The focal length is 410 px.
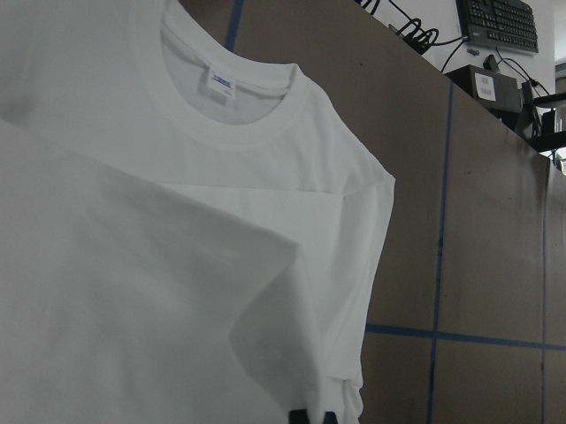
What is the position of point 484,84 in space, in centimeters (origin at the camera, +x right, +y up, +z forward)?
(34.0, 22.1, 69.6)

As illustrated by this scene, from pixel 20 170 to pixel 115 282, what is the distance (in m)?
0.095

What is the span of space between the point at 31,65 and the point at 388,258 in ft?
1.304

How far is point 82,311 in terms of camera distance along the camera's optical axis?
0.910 feet

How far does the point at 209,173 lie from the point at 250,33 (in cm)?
14.9

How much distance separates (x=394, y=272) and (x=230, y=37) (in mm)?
320

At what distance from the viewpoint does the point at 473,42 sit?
0.854m

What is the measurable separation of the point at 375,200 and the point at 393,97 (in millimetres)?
144

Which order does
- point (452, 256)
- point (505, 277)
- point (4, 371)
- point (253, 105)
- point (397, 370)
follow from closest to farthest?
point (4, 371)
point (253, 105)
point (397, 370)
point (452, 256)
point (505, 277)

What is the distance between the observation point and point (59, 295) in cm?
27.2

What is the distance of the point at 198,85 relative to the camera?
0.354 m

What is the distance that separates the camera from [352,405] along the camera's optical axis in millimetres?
425

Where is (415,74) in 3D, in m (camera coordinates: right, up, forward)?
(0.181, 0.192, 0.564)

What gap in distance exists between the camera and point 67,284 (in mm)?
275

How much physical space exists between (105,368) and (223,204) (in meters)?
0.155

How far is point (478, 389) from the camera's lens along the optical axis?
0.596 m

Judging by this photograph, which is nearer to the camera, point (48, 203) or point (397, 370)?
point (48, 203)

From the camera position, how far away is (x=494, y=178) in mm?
686

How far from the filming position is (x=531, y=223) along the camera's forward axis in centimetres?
76.1

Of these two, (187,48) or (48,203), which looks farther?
(187,48)

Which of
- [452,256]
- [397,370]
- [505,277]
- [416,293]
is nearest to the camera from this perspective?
[397,370]

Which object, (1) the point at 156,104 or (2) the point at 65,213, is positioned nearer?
(2) the point at 65,213

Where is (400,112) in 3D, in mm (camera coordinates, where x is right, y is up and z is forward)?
(152, 133, 535)
